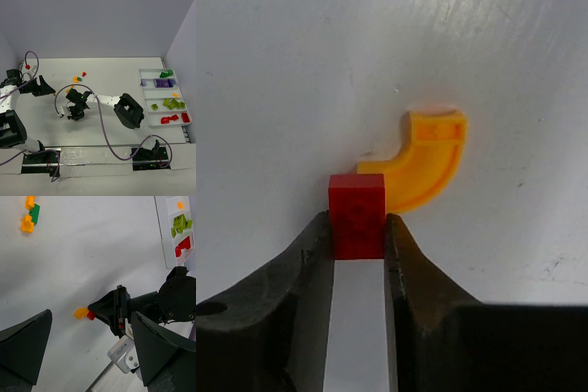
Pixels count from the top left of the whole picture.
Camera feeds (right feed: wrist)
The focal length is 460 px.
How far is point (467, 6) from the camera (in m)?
0.129
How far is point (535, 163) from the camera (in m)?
0.146
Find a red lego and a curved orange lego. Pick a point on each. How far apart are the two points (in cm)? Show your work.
Red lego: pixel (357, 215), depth ≈ 13.3 cm
Curved orange lego: pixel (425, 160), depth ≈ 14.2 cm
Gap in the image plane ≈ 2.6 cm
Depth gap = 14.2 − 13.3 = 0.9 cm
Total distance = √(gap in the image plane² + depth gap²) = √(2.6² + 0.9²) = 2.8 cm
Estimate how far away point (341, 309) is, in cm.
16.3
